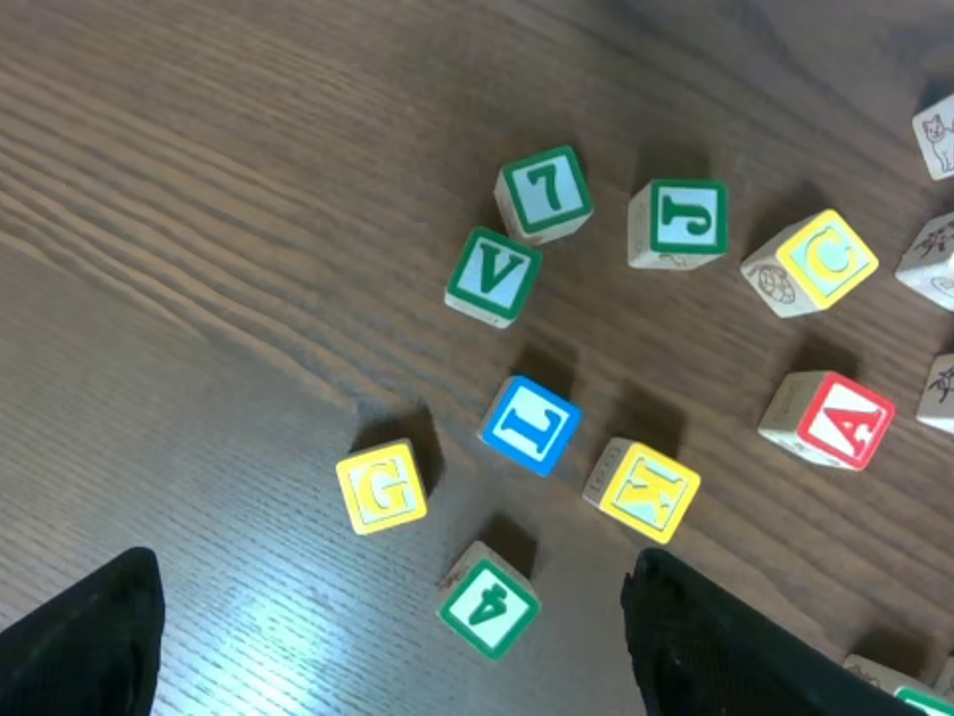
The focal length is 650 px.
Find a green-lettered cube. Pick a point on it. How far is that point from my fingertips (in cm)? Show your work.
Where the fingertips would meet: at (381, 588), depth: about 9.5 cm
Green-lettered cube: at (676, 215), depth: about 25.4 cm
Ahead = object depth - fingertip depth = 25.4 - 9.5 = 15.9 cm
Right of the fingertips: about 11.5 cm
Down from the fingertips: about -9.0 cm
Distance = sqrt(ahead^2 + right^2 + down^2) = sqrt(15.9^2 + 11.5^2 + (-9.0)^2) = 21.6 cm
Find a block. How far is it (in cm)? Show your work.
Pixel: (813, 261)
Edge pixels: (782, 231), (837, 301)
Span in the image = sqrt((837 - 782)^2 + (301 - 231)^2) = 89 px
Real span: about 3.4 cm
Depth = focal length * real span / span in the image = 650 * 3.4 / 89 = 24.8 cm
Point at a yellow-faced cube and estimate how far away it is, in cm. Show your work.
Pixel: (380, 486)
Edge pixels: (371, 450), (393, 526)
Span in the image = sqrt((393 - 371)^2 + (526 - 450)^2) = 79 px
Real span: about 3.1 cm
Depth = focal length * real span / span in the image = 650 * 3.1 / 79 = 25.5 cm
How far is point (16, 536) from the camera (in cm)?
29.4
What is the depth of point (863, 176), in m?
0.280
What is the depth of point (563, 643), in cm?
27.7
